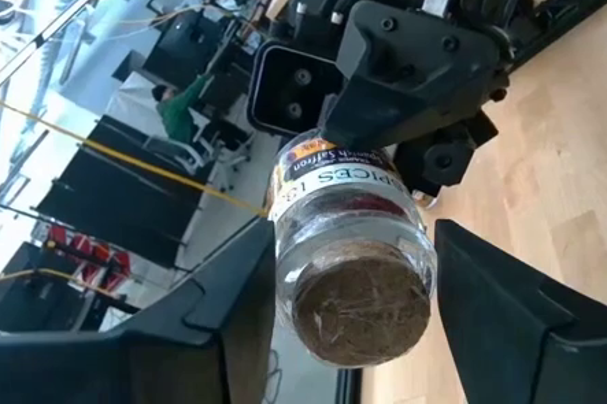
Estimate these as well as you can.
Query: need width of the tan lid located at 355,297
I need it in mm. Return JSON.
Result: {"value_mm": 28}
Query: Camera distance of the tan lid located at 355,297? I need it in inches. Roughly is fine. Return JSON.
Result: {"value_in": 4}
